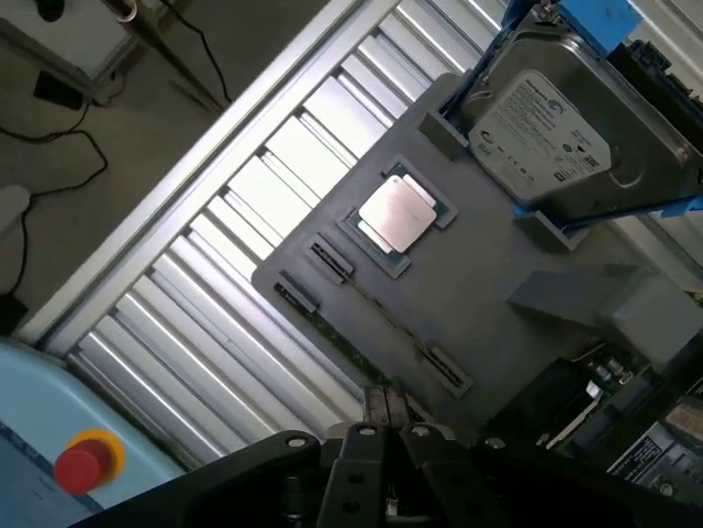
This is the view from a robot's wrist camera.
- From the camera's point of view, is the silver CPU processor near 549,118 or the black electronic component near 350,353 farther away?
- the black electronic component
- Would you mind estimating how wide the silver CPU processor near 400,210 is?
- around 4.9 cm
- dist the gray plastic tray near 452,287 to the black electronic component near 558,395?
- around 9.6 cm
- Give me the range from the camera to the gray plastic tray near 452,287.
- around 30.5 cm
